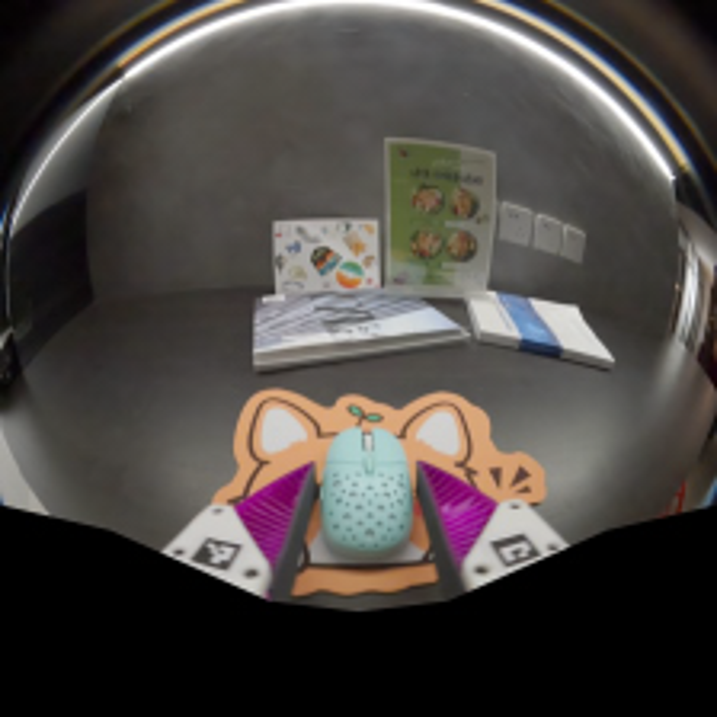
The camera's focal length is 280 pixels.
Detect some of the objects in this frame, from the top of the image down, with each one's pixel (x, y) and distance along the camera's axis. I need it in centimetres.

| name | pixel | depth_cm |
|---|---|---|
| white wall socket | [513, 222] | 51.0 |
| green menu sign | [440, 225] | 46.0 |
| white wall socket | [548, 235] | 51.6 |
| white wall socket | [574, 241] | 51.4 |
| white card with stickers | [331, 254] | 52.1 |
| white book with blue band | [545, 328] | 41.9 |
| gray book | [292, 331] | 37.5 |
| orange cartoon mouse pad | [276, 433] | 22.8 |
| light blue computer mouse | [366, 504] | 14.2 |

